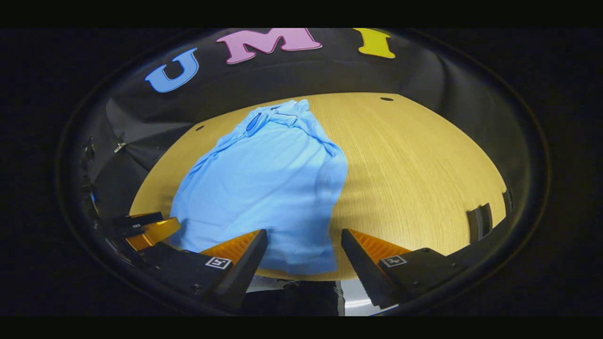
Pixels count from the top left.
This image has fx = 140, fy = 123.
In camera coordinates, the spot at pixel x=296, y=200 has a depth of 20.5 centimeters.
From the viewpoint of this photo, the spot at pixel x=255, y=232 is 14.0 centimeters away.
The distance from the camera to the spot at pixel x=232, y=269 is 6.5 centimeters.
